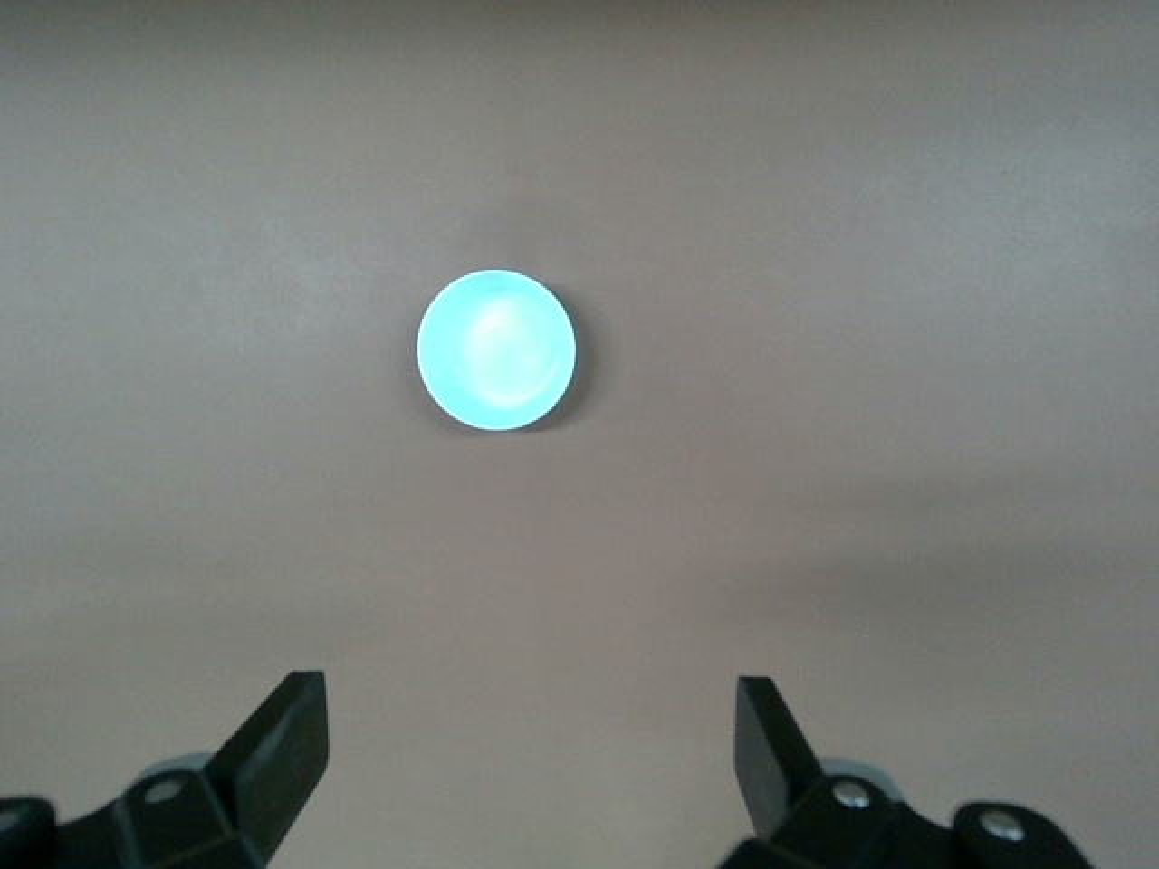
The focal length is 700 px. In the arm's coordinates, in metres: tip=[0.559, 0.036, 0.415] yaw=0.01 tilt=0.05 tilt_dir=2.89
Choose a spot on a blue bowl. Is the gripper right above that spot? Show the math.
Blue bowl: pixel (498, 352)
Where the gripper would land: (593, 458)
Gap right in the picture ≈ -0.074 m
Gap up in the picture ≈ 0.088 m
Picture right, in the arm's axes = (cos(yaw), sin(yaw)) = (cos(0.01), sin(0.01)) = (1.000, 0.010)
Picture up, in the arm's axes = (-sin(yaw), cos(yaw)) = (-0.010, 1.000)
Move = gap right × picture right + gap up × picture up = -0.074 × (1.000, 0.010) + 0.088 × (-0.010, 1.000) = (-0.075, 0.087) m
New position = tip + move = (0.559, 0.036) + (-0.075, 0.087) = (0.484, 0.123) m
Length of the move = √((-0.075)² + 0.087²) = 0.115 m
Lined up (within 0.02 m)? 0.115 ≥ 0.02, so no
